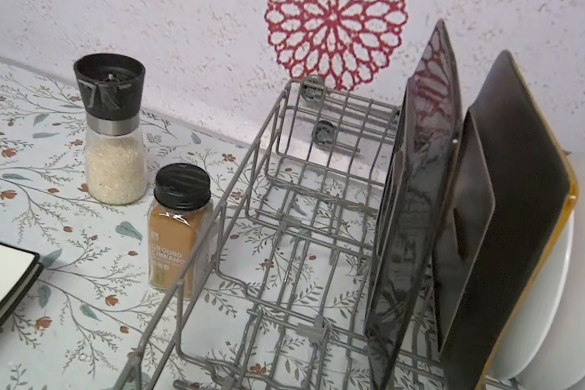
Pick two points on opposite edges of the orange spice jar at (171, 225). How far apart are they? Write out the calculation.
Actual size ≈ 4.4 cm
Endpoints: (149, 222), (205, 231)
Size in pixels = √((205 - 149)² + (231 - 222)²) = 57 px
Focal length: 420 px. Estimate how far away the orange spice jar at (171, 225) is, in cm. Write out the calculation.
Distance from the camera = focal length × actual size / size in pixels = 420 × 4.4 / 57 = 32.4 cm
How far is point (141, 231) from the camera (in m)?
0.426
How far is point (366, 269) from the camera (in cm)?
43.3
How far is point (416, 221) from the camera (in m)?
0.227
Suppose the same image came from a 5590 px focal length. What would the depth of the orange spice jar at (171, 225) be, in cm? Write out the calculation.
Distance from the camera = focal length × actual size / size in pixels = 5590 × 4.4 / 57 = 431.5 cm
